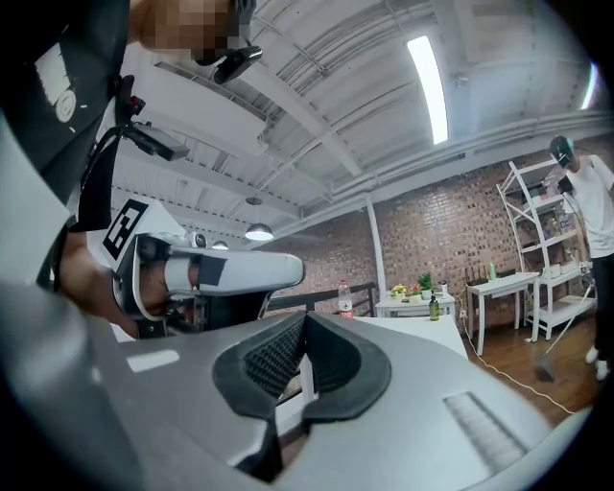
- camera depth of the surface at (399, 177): 1.65 m.
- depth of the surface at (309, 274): 2.62 m.
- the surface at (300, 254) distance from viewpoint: 2.85 m.
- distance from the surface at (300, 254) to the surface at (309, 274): 0.45 m.
